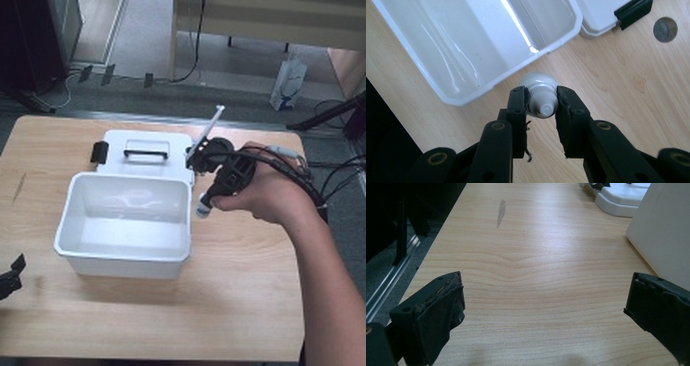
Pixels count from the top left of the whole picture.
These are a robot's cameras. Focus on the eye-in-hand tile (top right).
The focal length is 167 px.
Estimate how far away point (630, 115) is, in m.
0.323
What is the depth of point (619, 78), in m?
0.317
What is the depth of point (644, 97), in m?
0.323
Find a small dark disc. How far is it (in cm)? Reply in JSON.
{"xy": [665, 29], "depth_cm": 31.9}
